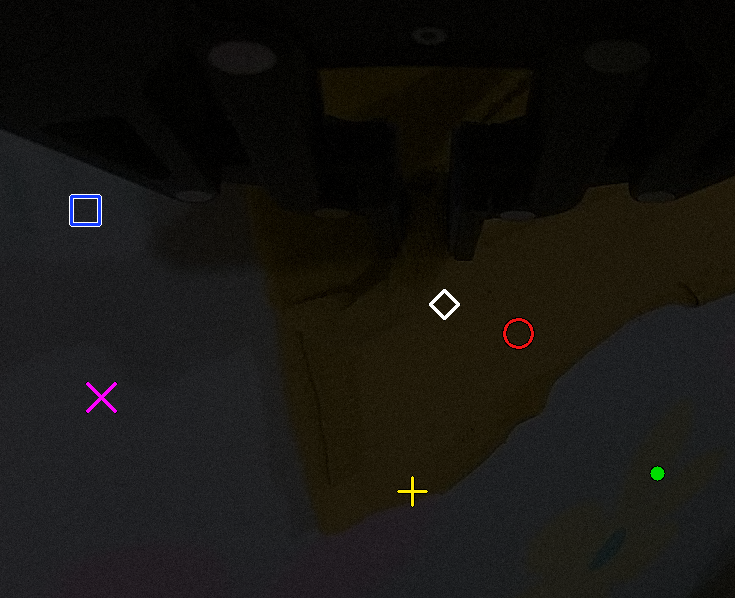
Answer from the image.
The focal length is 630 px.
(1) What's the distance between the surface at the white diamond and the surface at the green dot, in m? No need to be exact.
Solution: 0.35 m.
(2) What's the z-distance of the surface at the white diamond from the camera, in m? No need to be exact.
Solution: 0.25 m.
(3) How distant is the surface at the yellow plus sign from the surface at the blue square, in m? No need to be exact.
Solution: 0.19 m.
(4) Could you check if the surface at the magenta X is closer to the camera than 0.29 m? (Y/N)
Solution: Y.
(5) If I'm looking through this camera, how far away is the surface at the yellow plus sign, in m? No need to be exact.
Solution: 0.29 m.
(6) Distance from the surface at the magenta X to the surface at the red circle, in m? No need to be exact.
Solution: 0.18 m.
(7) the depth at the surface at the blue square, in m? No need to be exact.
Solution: 0.17 m.
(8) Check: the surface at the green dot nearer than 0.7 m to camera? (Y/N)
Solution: Y.
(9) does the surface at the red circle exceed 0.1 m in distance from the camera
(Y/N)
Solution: Y.
